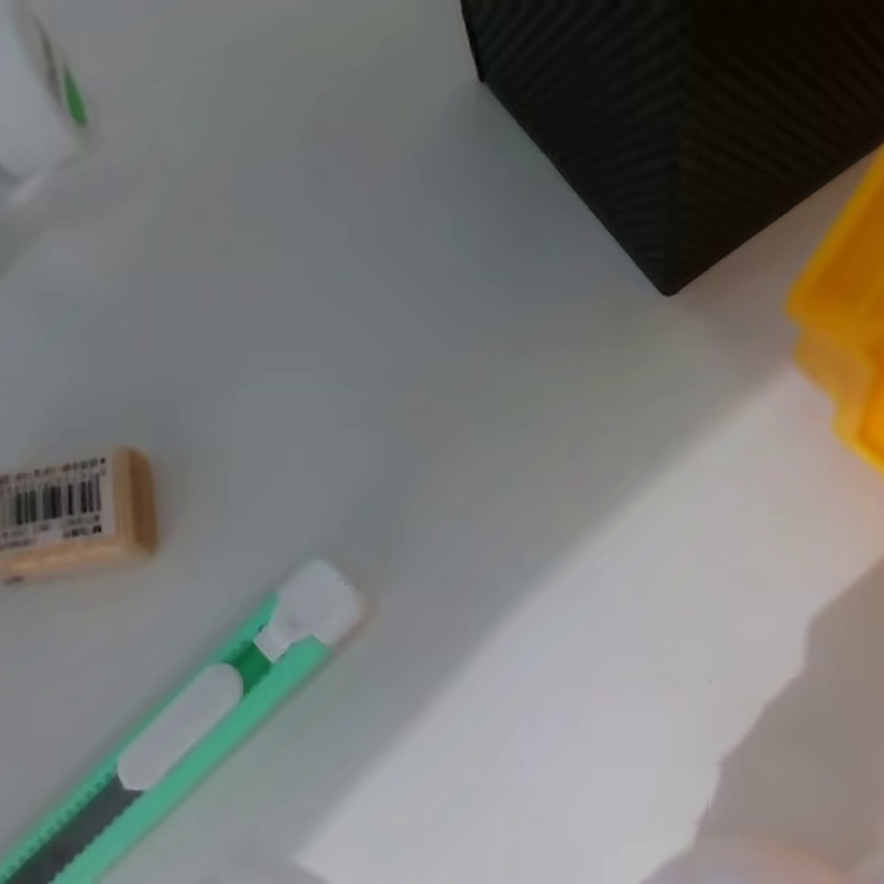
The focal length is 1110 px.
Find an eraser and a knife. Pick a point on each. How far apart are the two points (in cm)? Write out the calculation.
Eraser: pixel (70, 518), depth ≈ 22.3 cm
Knife: pixel (179, 754), depth ≈ 20.9 cm
Difference in the image plane ≈ 5.0 cm
Depth difference = 22.3 - 20.9 = 1.4 cm
Straight-line distance = √(difference in the image plane² + depth difference²) = √(5.0² + 1.4²) = 5.2 cm
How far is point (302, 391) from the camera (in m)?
0.24
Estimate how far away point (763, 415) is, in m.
0.22
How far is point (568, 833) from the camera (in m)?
0.21
